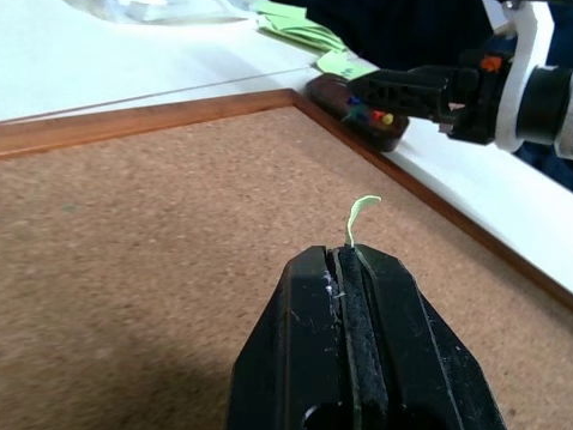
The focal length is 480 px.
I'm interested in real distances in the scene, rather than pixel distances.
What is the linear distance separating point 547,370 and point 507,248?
0.099 m

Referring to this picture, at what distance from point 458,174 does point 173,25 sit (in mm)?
280

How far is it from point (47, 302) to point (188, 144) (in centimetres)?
12.3

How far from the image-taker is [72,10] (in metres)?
0.352

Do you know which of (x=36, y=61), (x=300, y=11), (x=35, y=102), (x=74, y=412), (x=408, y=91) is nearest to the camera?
(x=74, y=412)

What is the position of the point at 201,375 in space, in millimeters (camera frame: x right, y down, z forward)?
(-26, 50, 144)

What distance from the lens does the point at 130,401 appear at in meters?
0.129

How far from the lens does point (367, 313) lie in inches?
2.76

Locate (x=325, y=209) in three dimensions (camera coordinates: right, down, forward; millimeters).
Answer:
(21, -3, 251)

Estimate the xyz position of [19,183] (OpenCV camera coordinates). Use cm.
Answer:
(-10.0, -1.2, 17.6)

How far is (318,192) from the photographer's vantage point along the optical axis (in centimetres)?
26.2

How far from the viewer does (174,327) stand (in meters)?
0.154

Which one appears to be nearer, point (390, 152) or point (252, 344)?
point (252, 344)

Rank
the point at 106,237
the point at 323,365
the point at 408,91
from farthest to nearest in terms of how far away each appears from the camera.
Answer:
the point at 408,91 > the point at 106,237 > the point at 323,365

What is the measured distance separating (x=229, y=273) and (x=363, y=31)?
2.372 ft

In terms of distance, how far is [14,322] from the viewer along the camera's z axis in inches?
5.25

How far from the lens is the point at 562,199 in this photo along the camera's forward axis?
1.608ft

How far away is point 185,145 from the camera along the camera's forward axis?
0.798ft

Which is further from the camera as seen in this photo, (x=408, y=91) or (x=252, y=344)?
(x=408, y=91)

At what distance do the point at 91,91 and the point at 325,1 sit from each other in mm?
657

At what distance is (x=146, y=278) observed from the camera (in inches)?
6.50

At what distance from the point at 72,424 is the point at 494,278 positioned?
233 millimetres

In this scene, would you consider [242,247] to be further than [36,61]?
No
